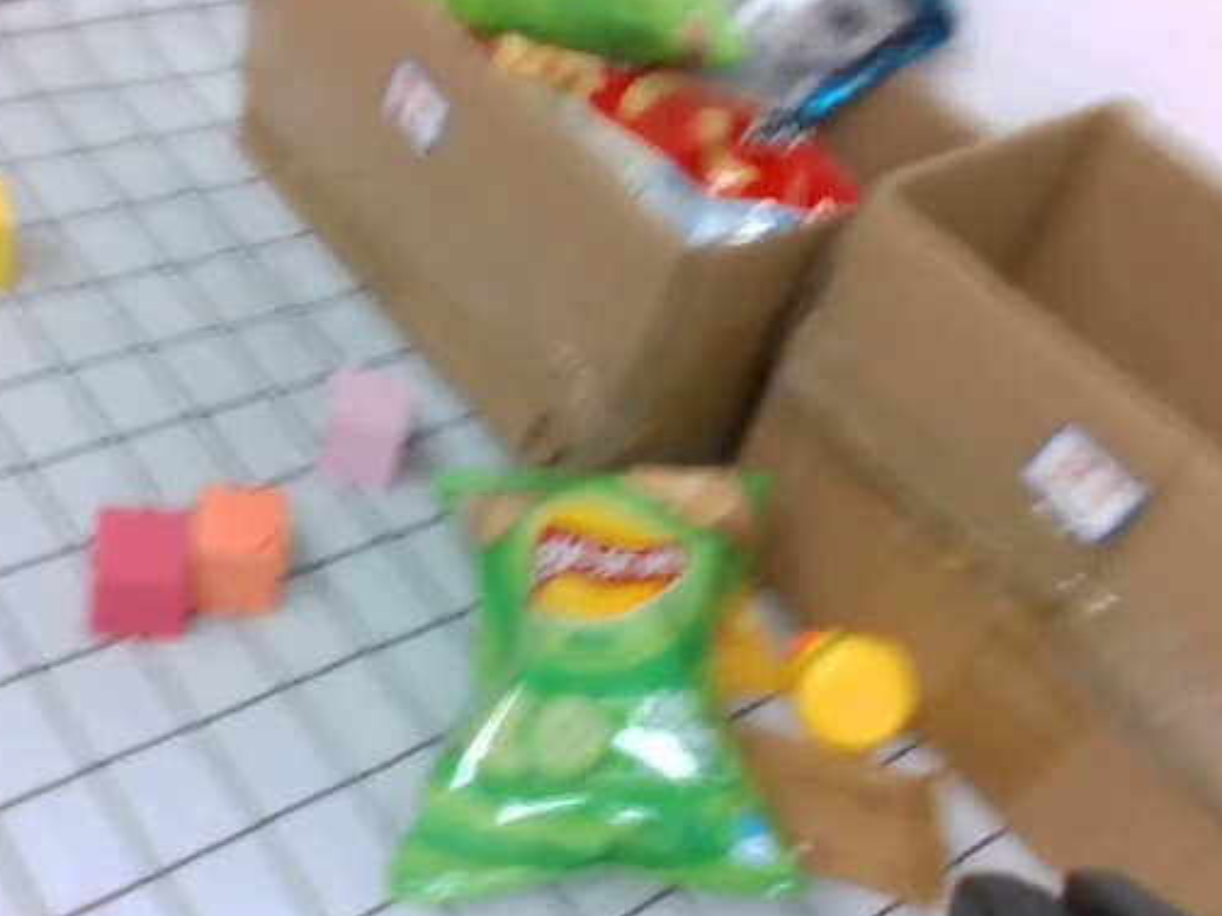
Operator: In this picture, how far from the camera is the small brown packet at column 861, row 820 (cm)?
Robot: 56.9 cm
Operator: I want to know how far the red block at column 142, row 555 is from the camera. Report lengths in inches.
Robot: 21.5 in
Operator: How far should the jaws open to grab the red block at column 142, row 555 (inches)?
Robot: 1.4 in
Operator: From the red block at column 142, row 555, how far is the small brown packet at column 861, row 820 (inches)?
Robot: 11.5 in
